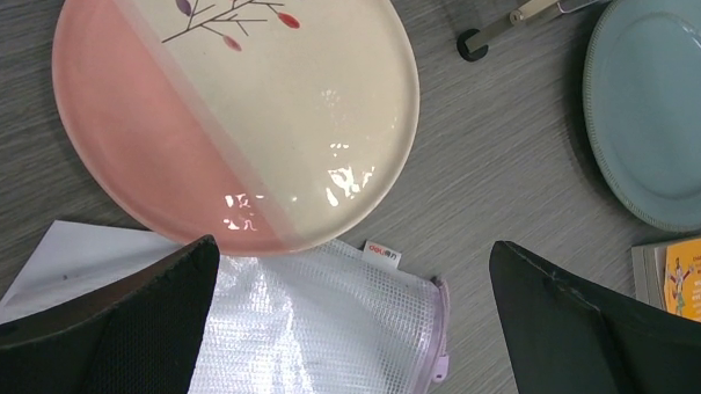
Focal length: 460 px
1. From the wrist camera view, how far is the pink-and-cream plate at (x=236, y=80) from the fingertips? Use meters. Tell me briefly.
Around 0.171 m, I'd say.
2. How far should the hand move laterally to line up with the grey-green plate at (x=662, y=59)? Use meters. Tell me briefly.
0.276 m to the right, roughly.
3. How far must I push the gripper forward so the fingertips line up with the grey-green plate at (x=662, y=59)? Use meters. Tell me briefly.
0.275 m ahead.
